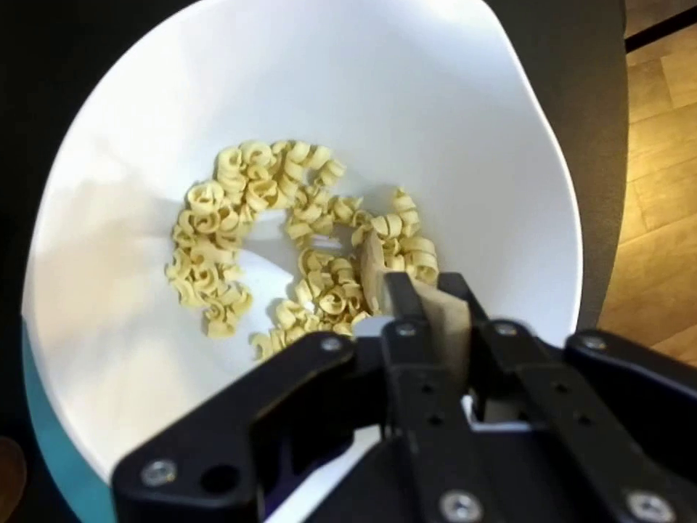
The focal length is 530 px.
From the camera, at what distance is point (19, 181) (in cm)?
36.8

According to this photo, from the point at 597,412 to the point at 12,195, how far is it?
39.6 centimetres

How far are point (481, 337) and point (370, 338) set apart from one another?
0.03m

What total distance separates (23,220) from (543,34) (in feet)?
1.57

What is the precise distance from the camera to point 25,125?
372 mm

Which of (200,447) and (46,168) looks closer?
(200,447)

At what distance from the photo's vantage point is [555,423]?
0.294 feet

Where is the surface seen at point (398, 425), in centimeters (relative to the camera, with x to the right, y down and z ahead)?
(0.8, 2.8, 9.0)

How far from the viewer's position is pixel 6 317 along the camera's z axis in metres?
0.36

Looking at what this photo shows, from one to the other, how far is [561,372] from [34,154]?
38.9cm

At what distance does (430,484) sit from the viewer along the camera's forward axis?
0.07 metres

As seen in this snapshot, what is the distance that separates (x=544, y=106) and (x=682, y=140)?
1318mm

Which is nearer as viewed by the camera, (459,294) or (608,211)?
(459,294)

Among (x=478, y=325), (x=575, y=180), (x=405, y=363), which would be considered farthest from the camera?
(x=575, y=180)

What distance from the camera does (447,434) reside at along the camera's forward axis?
0.282 ft

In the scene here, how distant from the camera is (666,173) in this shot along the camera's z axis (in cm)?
154.0

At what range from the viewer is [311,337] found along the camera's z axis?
122 millimetres

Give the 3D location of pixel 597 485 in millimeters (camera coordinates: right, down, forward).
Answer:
(34, 31, 74)

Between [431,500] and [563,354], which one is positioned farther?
[563,354]

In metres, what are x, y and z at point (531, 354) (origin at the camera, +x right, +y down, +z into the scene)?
(0.041, 0.021, 0.119)

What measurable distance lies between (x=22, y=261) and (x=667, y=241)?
1.62 metres

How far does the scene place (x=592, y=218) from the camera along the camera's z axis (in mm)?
523

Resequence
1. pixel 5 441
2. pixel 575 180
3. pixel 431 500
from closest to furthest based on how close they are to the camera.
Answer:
pixel 431 500, pixel 5 441, pixel 575 180
